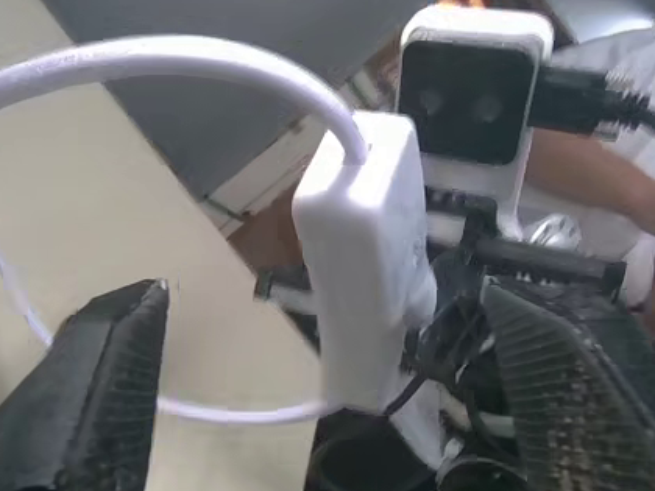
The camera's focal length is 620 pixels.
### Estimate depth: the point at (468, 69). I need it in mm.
Close to 197 millimetres.

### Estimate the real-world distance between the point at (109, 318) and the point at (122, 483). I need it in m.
0.02 metres or so.

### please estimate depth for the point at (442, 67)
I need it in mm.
About 199 millimetres.

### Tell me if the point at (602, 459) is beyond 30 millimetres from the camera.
Yes.

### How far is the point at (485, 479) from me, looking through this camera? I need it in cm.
It's about 33 centimetres away.

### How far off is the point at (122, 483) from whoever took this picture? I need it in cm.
It's roughly 7 centimetres from the lens.

